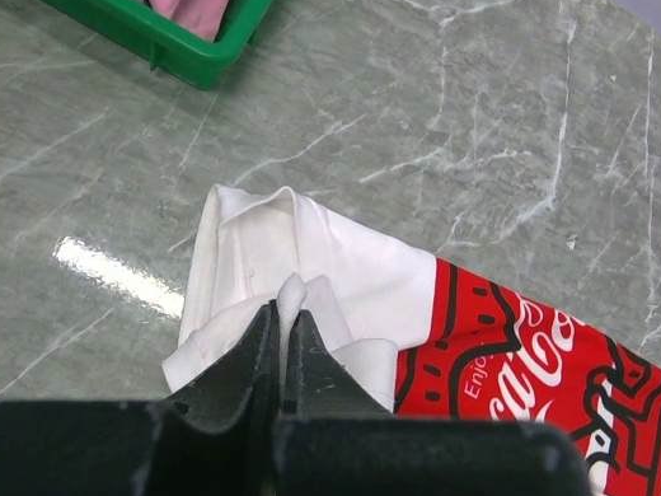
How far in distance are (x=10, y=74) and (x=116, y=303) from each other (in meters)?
0.17

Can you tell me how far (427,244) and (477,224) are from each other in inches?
1.99

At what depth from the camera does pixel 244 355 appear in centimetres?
10.3

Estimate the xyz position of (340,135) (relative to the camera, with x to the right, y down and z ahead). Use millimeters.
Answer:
(7, -86, 383)

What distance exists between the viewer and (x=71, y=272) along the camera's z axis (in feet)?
0.97

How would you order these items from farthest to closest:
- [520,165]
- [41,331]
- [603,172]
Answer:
[603,172] → [520,165] → [41,331]

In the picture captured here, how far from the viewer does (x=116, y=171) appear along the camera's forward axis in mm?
320

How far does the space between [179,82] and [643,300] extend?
42.7cm

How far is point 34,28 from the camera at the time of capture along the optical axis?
325mm

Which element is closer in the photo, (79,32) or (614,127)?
(79,32)

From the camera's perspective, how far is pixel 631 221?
0.46 m

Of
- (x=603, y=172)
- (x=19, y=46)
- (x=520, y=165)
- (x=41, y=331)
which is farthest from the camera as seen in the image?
(x=603, y=172)

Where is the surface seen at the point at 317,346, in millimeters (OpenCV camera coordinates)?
(-3, 22, 110)

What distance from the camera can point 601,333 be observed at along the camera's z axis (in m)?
0.40

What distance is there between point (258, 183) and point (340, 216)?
0.06 metres

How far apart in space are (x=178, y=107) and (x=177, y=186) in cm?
5.9

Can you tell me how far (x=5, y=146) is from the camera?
301 mm

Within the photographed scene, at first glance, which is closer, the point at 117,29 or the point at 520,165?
the point at 117,29

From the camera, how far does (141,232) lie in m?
0.32

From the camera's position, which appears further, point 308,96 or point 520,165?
point 520,165

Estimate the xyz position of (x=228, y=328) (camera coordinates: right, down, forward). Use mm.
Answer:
(-63, 50, 305)

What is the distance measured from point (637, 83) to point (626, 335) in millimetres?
263

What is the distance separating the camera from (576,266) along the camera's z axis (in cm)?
42.9
